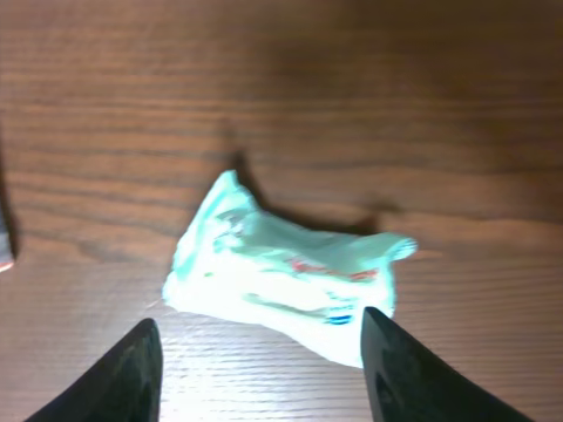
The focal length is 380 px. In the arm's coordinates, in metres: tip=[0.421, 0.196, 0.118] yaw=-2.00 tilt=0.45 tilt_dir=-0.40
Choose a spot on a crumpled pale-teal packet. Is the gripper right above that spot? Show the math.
Crumpled pale-teal packet: pixel (283, 270)
Where the gripper would land: (254, 285)
Gap right in the image ≈ 0.014 m
Gap up in the image ≈ 0.008 m
Image right, in the arm's axes = (cos(yaw), sin(yaw)) = (cos(-2.00), sin(-2.00)) = (-0.416, -0.909)
Image up, in the arm's axes = (-sin(yaw), cos(yaw)) = (0.909, -0.416)
Move = gap right × image right + gap up × image up = 0.014 × (-0.416, -0.909) + 0.008 × (0.909, -0.416) = (0.001, -0.016) m
Target = tip + move = (0.421, 0.196) + (0.001, -0.016) = (0.422, 0.180) m
Length of the move = √(0.001² + (-0.016)²) = 0.016 m
Lined up (within 0.02 m)? 0.016 < 0.02, so yes
